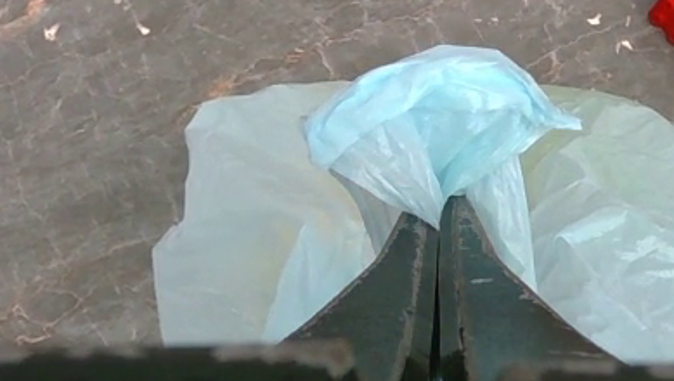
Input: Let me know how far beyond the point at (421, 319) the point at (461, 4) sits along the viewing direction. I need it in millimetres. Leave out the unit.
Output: 353
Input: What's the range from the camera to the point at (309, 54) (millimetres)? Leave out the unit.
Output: 428
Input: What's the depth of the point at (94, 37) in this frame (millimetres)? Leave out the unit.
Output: 425
